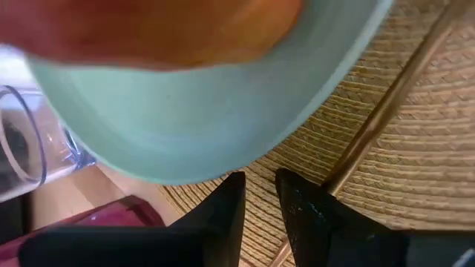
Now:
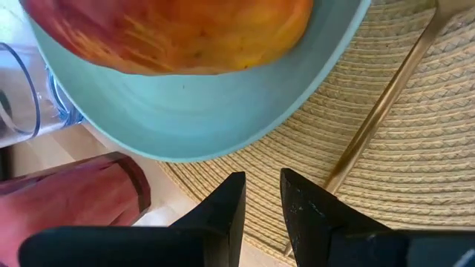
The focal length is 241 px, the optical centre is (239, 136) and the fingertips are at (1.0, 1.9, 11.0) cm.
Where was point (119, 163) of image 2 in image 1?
[134, 210]
